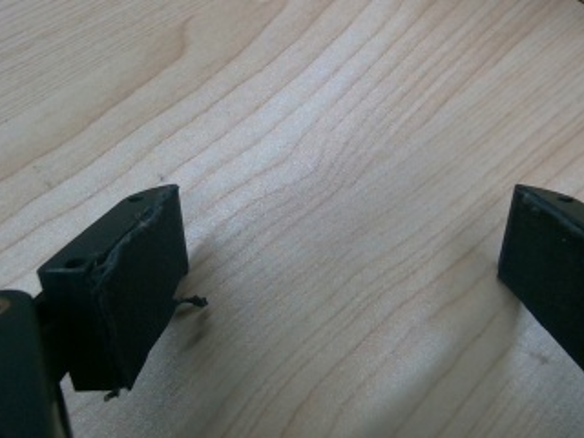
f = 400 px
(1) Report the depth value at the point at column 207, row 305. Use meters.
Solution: I'd say 0.098 meters.
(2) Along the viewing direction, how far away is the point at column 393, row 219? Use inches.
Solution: The camera is 4.1 inches from the point at column 393, row 219.
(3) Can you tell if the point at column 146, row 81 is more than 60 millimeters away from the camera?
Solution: Yes.
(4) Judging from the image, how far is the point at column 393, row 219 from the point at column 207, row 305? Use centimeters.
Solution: 5.2 centimeters
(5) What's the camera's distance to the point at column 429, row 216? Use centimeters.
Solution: That's 10.5 centimeters.
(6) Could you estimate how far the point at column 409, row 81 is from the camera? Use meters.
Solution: Its depth is about 0.124 meters.
